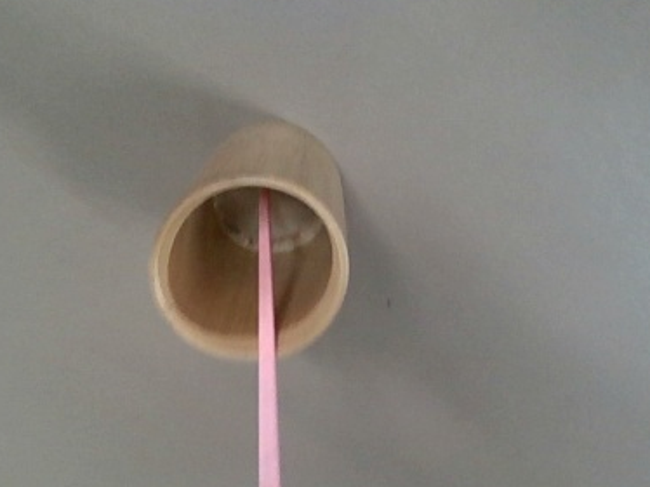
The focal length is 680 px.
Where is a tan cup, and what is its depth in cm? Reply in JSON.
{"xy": [204, 253], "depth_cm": 33.4}
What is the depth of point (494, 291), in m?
0.407
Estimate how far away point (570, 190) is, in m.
0.379
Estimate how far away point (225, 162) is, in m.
0.293
